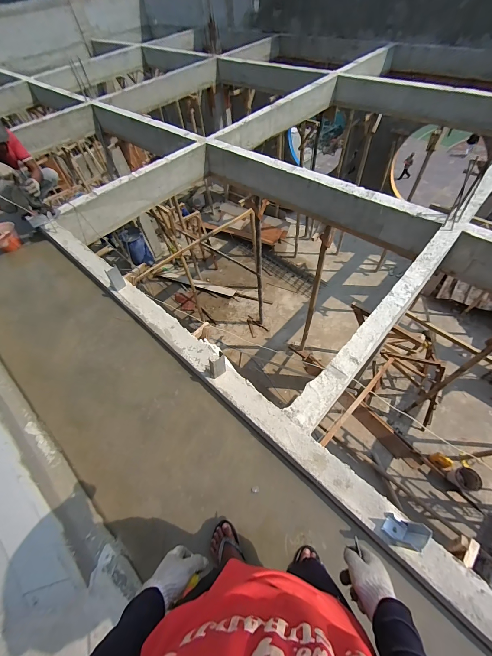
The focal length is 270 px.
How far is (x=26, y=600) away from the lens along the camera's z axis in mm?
683

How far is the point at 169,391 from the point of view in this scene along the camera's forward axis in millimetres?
1473

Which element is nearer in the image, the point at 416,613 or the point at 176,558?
the point at 176,558

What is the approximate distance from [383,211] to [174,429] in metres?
2.41

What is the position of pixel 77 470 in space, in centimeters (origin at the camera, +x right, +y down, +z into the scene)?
(-79.8, 67.5, 126.6)

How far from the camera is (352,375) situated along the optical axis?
150.8 cm

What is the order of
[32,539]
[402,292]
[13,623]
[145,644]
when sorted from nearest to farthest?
[145,644] < [13,623] < [32,539] < [402,292]

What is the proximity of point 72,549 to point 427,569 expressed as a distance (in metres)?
1.28

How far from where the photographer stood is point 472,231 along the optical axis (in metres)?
2.07

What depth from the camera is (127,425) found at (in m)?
1.40

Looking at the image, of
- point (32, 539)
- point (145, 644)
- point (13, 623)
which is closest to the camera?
point (145, 644)

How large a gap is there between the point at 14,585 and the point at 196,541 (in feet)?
2.00

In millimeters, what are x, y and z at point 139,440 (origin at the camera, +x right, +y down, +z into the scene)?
(-542, 573, 1358)

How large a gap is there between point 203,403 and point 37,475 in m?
0.74

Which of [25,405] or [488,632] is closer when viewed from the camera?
[488,632]

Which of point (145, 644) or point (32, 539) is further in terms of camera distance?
point (32, 539)

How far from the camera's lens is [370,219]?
2472mm

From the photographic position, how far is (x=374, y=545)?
3.404 ft

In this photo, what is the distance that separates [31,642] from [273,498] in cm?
83.6

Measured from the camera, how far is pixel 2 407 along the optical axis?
1.28 meters

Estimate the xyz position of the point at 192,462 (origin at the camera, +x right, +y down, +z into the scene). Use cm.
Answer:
(-26.0, 65.1, 129.1)

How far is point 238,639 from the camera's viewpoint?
267mm

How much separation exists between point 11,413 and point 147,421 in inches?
24.96
